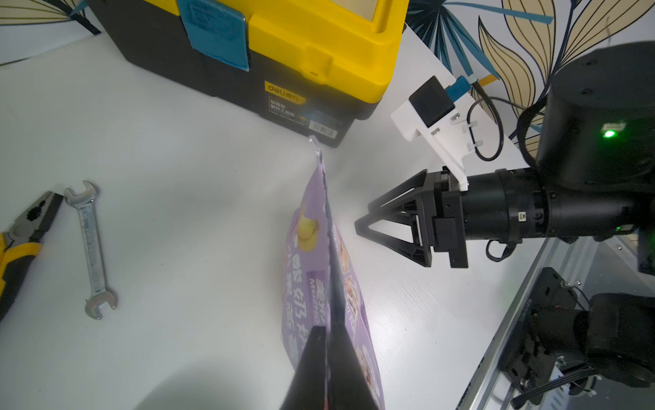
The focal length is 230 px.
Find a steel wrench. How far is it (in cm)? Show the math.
Position in the image: (80, 201)
Endpoints: (81, 193), (101, 304)
Size in pixels = sqrt((101 - 81)**2 + (304 - 193)**2) = 113 px
Real size ~ 12.3 cm
Distance from the camera = focal length * real size / size in pixels = 230 * 12.3 / 113 = 25.0 cm
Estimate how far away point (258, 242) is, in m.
0.309
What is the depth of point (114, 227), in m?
0.273
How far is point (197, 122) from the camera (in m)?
0.334
